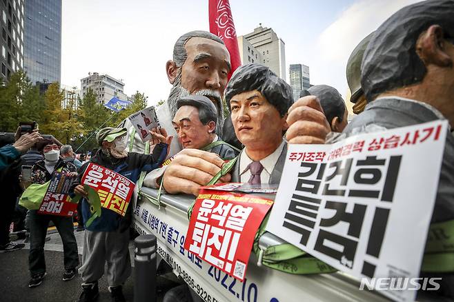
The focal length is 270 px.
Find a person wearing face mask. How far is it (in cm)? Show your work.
Location: (43, 219)
Edge pixels: (42, 281), (50, 139)
Apparent size = √((50 − 42)² + (281 − 139)²) = 142 px
Actual size ≈ 164.3 cm
Distance from the camera = focal length × actual size / apparent size = 270 × 164.3 / 142 = 312.4 cm
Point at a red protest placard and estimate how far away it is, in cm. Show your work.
Location: (225, 228)
Edge pixels: (215, 266), (236, 192)
Apparent size = √((236 − 215)² + (266 − 192)²) = 77 px
Actual size ≈ 36.3 cm
Distance from the camera = focal length × actual size / apparent size = 270 × 36.3 / 77 = 127.3 cm
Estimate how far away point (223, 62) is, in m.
3.084
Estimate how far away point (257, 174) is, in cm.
170.1
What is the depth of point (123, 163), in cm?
264.0
